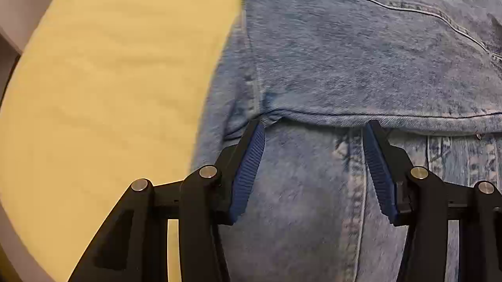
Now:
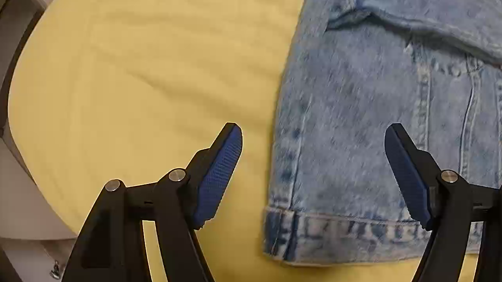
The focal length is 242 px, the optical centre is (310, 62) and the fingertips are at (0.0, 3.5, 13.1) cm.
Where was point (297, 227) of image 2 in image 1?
out of view
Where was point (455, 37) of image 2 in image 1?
[408, 125]
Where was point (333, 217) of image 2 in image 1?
out of view
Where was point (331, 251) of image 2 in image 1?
out of view
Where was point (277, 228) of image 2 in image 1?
out of view
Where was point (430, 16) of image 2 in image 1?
[371, 102]
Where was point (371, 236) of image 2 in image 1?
out of view
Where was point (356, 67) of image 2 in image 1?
[264, 190]
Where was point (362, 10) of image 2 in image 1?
[269, 115]
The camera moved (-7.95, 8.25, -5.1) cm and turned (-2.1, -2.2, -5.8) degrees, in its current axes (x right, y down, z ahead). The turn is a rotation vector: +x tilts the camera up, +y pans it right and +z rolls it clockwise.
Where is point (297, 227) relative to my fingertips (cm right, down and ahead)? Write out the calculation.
In image 1: out of view, so can't triangulate
Depth by eye ~ 14.6 cm
Right of the camera ~ -0.9 cm
Down from the camera ~ 11.9 cm
From the fingertips = (right, down, depth) - fingertips = (-0.9, 11.9, 14.6) - (0.0, 3.5, 13.1) = (-0.9, 8.4, 1.5) cm
Would the fingertips close on that exact spot? no
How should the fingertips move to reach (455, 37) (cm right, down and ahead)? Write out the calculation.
In image 1: (408, 125)
Lens distortion: too large to triangulate
Depth by eye ~ 23.7 cm
Right of the camera ~ 16.4 cm
Down from the camera ~ -2.9 cm
From the fingertips = (right, down, depth) - fingertips = (16.4, -2.9, 23.7) - (0.0, 3.5, 13.1) = (16.4, -6.4, 10.6) cm
Would the fingertips close on that exact spot? no
